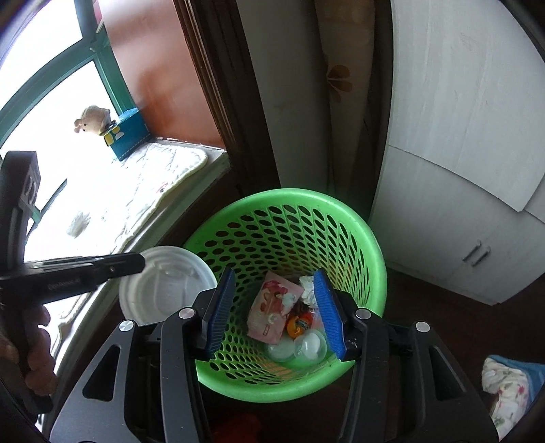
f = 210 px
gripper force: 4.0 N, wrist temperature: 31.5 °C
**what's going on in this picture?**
a gripper with blue fingertips is over a green plastic basket on a dark floor with a few small items inside, next to a round white object, with pale cabinets and a window ledge around it.

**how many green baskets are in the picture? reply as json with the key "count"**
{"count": 1}

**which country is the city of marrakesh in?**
morocco

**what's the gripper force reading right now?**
the gripper force is 4.0 N.

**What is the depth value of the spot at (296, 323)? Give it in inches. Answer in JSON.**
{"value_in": 14.1}

